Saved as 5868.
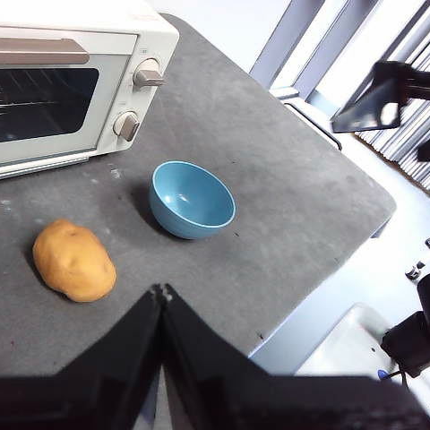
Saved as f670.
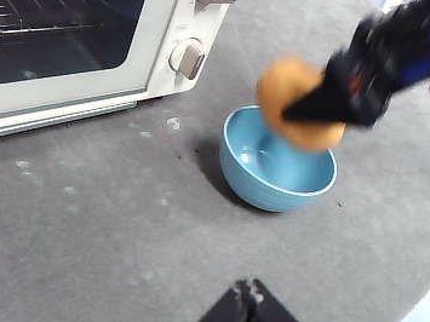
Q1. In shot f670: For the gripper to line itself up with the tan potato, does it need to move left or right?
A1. right

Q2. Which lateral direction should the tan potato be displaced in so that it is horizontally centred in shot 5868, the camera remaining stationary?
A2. right

